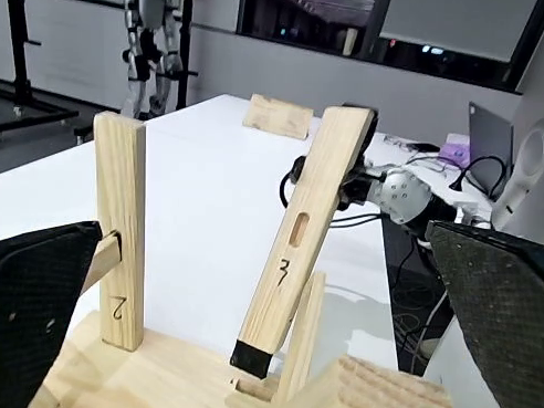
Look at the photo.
Tell me how far into the scene the spot at pixel (35,356) sits, measured from the camera. (in cm) Tell me briefly. Answer: That's 6.9 centimetres.
What's the z-distance of the spot at pixel (137,133) from the camera in cm? Tell me briefly. Answer: Close to 24.0 centimetres.
I want to know how far the spot at pixel (386,323) is from the camera. (in cm) Tell me briefly. Answer: Approximately 45.3 centimetres.
Tell me how far into the scene the spot at pixel (291,110) sits, measured from the camera. (in cm) Tell me briefly. Answer: Its depth is about 115.6 centimetres.
What depth does the camera see the spot at pixel (509,341) at in cm? Tell me briefly. Answer: That's 6.7 centimetres.
Please compute the straight-line distance between the spot at pixel (291,110) and the spot at pixel (137,133). (in cm) Tell me briefly. Answer: It's about 97.0 centimetres.
